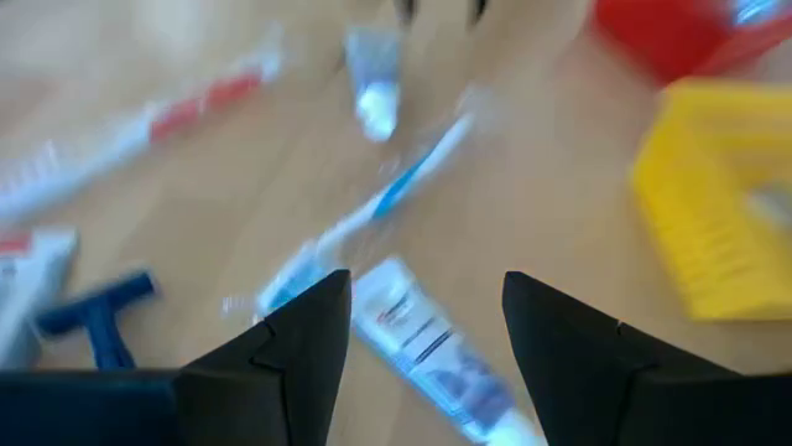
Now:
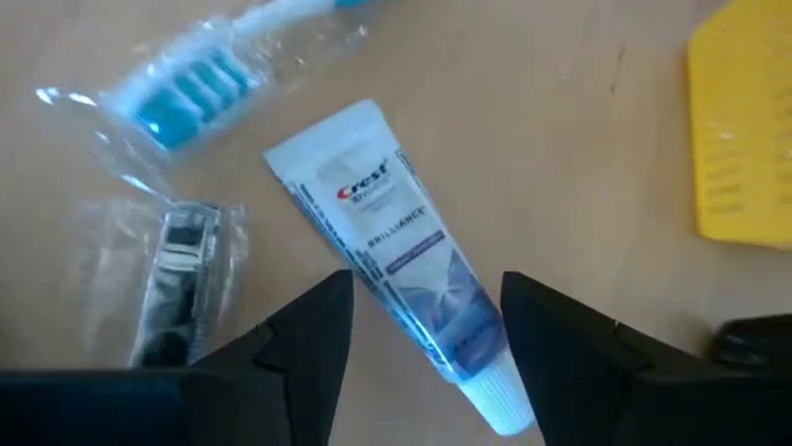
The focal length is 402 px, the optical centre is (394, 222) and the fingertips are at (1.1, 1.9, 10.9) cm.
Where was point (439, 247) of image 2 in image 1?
[450, 340]
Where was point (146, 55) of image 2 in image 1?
[272, 272]
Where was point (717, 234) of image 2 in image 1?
[713, 312]
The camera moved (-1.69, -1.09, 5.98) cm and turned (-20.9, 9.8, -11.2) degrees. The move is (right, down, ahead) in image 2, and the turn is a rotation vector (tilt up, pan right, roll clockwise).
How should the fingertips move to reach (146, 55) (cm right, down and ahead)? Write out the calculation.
Same point in image 1: (272, 272)
Lens distortion: small
With the camera's turn undone = (272, 272) rotated by (20.9, -9.8, 11.2) degrees = (193, 87)
Parallax in x = 193 - 146 = 47 px
Pixels from centre = 193 - 394 = -201 px
Depth = (focal length * move right - pixels from centre * move ahead) / parallax = (402 * (-1.69) - (-201) * 5.98) / 47 = (-679.38 - (-1201.98)) / 47 = 522.6 / 47 = 11.1 cm
Right of the camera = (x - centre x) * depth / focal length = (146 - 394) * 11.1 / 402 = -6.8 cm
Down from the camera = (y - centre y) * depth / focal length = (55 - 222) * 11.1 / 402 = -4.6 cm
From the fingertips = (right, down, depth) - fingertips = (-6.8, -4.6, 11.1) - (1.1, 1.9, 10.9) = (-7.9, -6.5, 0.2) cm
Between the fingers? no
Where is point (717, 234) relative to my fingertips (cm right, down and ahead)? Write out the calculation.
Same point in image 1: (713, 312)
Lens distortion: small
With the camera's turn undone = (713, 312) rotated by (20.9, -9.8, 11.2) degrees = (599, 209)
Parallax in x = 599 - 717 = -118 px
Pixels from centre = 599 - 394 = 205 px
Depth = (focal length * move right - pixels from centre * move ahead) / parallax = (402 * (-1.69) - 205 * 5.98) / (-118) = (-679.38 - 1225.9) / (-118) = -1905.28 / (-118) = 16.1 cm
Right of the camera ~ 13.1 cm
Down from the camera ~ 0.5 cm
From the fingertips = (right, down, depth) - fingertips = (13.1, 0.5, 16.1) - (1.1, 1.9, 10.9) = (12.0, -1.4, 5.2) cm
Between the fingers? no
